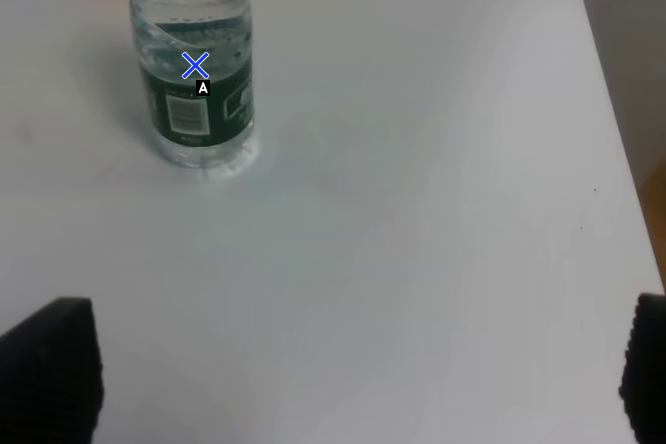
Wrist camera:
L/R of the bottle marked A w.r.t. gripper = left
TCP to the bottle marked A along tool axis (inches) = 10
